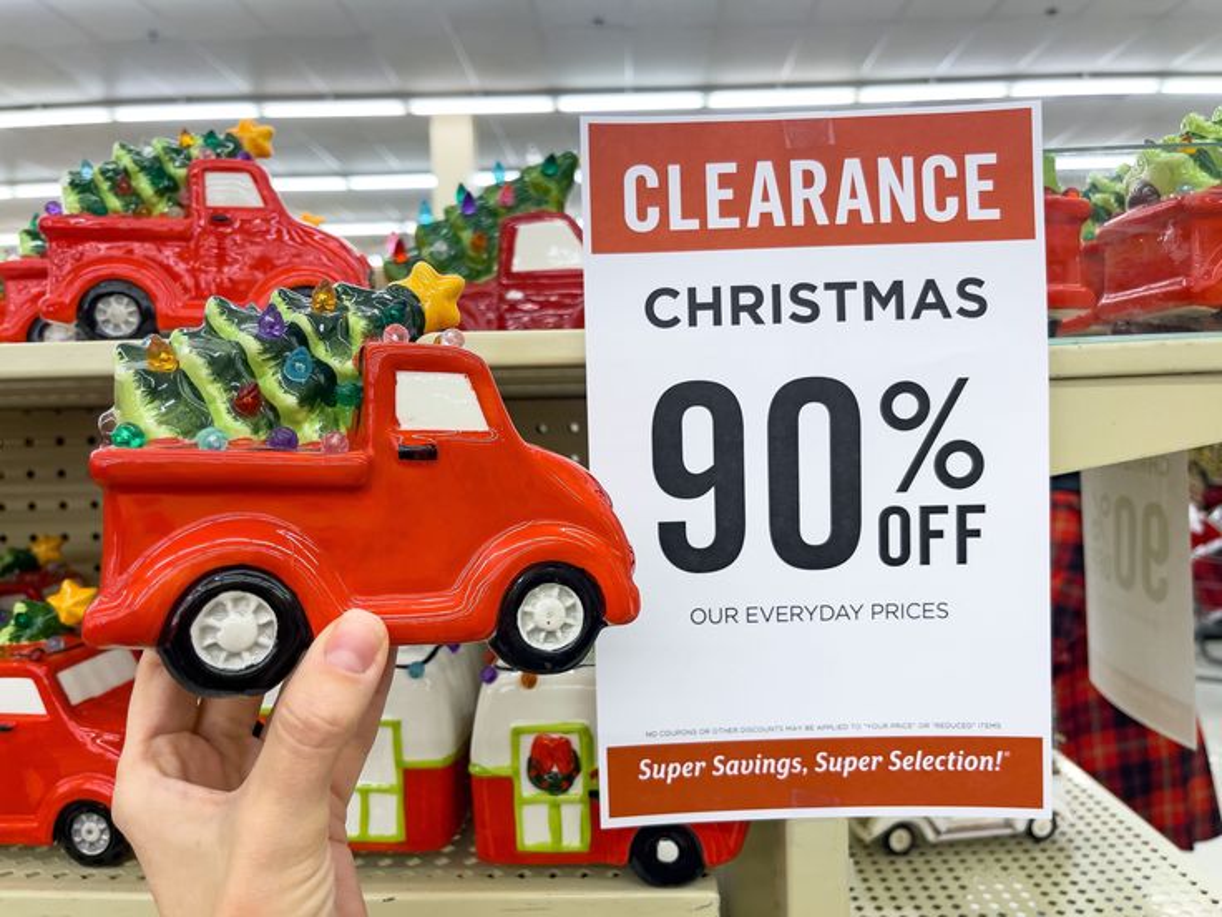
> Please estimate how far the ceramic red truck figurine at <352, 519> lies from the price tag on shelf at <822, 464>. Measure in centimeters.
~18.3 cm
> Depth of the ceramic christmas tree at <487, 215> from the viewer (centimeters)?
I'd estimate 60.2 cm.
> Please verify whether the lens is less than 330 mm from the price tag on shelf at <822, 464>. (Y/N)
N
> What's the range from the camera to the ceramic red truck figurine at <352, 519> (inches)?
15.5 in from the camera.
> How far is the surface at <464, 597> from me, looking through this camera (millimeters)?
Roughly 394 mm from the viewpoint.
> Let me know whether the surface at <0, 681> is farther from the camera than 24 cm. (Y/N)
Y
